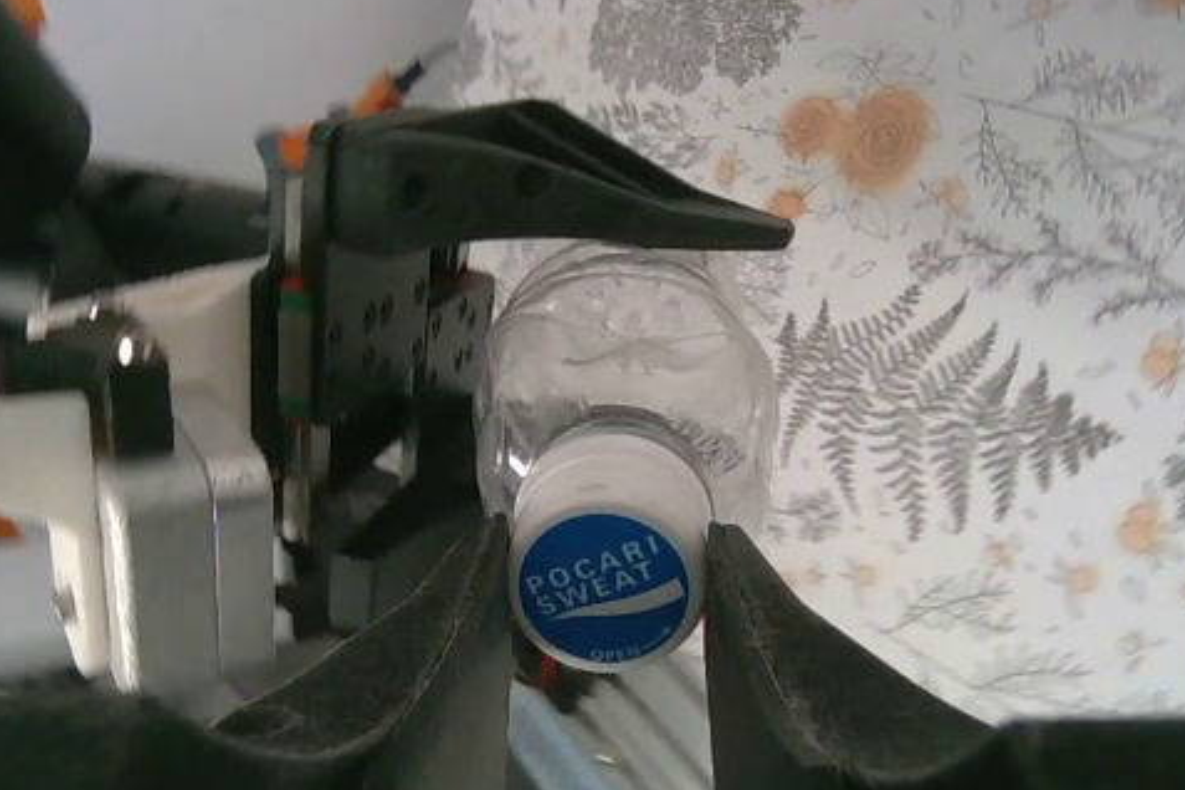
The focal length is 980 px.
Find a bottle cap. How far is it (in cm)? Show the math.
Pixel: (612, 515)
Edges: (512, 540), (702, 562)
Size in pixels = sqrt((702 - 512)^2 + (562 - 540)^2) = 191 px
True size: about 2.7 cm
Depth = focal length * true size / size in pixels = 980 * 2.7 / 191 = 13.9 cm
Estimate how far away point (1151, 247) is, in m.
0.34
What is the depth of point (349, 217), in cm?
18.2
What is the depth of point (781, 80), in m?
0.47
